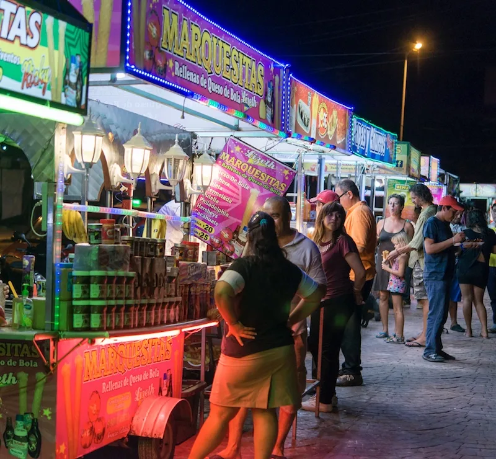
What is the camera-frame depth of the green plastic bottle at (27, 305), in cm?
465.2
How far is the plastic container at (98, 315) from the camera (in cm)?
461.3
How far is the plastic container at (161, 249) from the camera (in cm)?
530.1
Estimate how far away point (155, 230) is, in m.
7.48
